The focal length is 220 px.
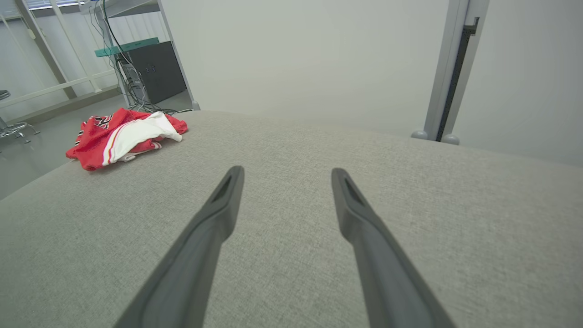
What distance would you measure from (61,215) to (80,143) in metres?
0.148

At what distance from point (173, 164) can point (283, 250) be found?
0.229 meters

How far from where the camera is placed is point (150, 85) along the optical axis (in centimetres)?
186.6

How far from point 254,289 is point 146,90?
85.17 inches

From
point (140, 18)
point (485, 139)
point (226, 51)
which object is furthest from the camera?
point (140, 18)

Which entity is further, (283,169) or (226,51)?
(226,51)

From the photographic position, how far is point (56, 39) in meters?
2.060

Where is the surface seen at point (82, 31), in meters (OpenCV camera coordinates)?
(-2.139, -1.351, 2.198)

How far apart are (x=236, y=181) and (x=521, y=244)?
0.717ft

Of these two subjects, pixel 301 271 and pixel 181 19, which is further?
pixel 181 19

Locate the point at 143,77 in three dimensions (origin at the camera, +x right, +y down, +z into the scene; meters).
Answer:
(-1.197, -0.690, 1.804)

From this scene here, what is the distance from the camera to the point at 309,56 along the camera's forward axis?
2.071 ft

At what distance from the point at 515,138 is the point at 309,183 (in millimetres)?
525

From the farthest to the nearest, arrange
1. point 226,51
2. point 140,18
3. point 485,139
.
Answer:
point 140,18
point 226,51
point 485,139

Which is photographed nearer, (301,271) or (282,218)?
(301,271)

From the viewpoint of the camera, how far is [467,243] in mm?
168

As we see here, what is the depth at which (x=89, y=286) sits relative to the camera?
0.185 meters

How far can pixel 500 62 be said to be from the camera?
0.417 m

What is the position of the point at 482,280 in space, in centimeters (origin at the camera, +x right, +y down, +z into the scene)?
(13.2, 8.1, 14.4)

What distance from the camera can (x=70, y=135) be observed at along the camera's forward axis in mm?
1769

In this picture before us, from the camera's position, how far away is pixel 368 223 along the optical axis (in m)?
0.074

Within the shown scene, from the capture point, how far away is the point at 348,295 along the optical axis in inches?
5.87

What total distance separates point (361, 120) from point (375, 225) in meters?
0.612
